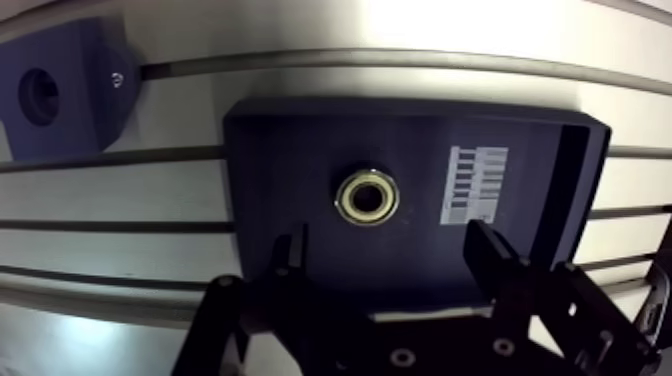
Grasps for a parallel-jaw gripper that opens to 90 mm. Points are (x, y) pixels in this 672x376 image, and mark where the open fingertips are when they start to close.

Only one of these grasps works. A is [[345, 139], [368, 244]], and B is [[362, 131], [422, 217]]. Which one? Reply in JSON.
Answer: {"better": "A", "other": "slips"}

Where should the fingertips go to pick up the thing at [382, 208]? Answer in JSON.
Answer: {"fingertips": [[316, 203], [415, 181]]}

